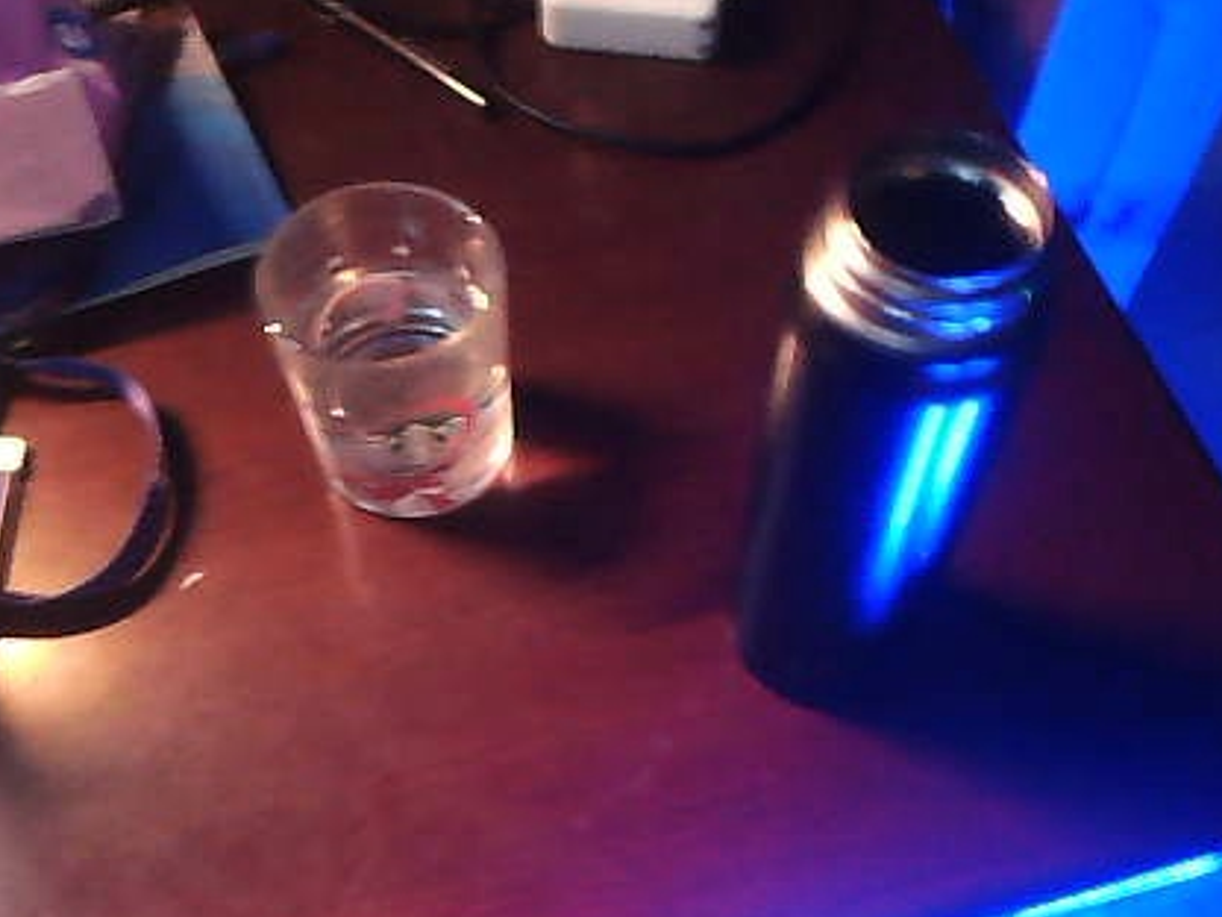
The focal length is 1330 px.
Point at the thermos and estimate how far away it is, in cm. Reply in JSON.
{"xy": [906, 418], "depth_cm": 31.9}
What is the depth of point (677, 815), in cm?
43.9
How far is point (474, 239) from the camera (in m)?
0.435
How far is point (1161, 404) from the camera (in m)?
0.519
